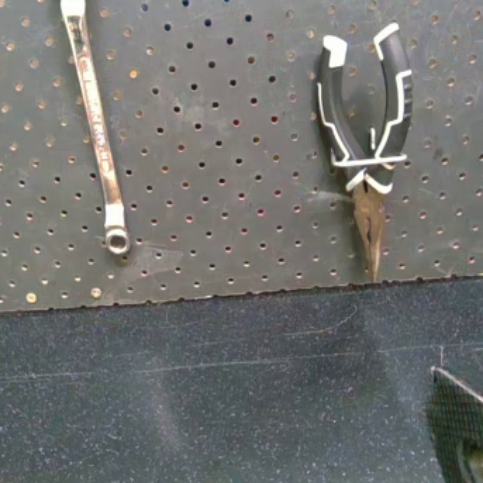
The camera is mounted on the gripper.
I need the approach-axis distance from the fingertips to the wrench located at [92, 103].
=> 22.4cm
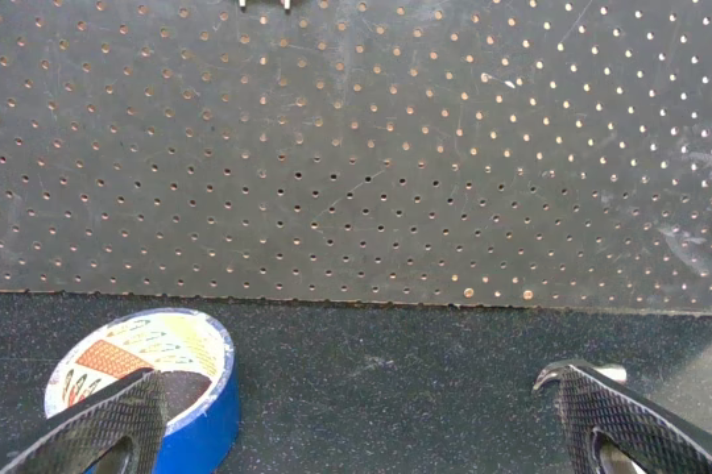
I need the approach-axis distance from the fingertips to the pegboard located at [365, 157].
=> 23.1cm
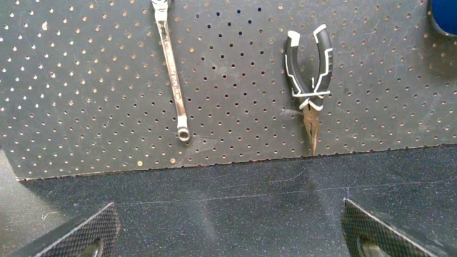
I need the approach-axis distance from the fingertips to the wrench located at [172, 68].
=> 22.5cm
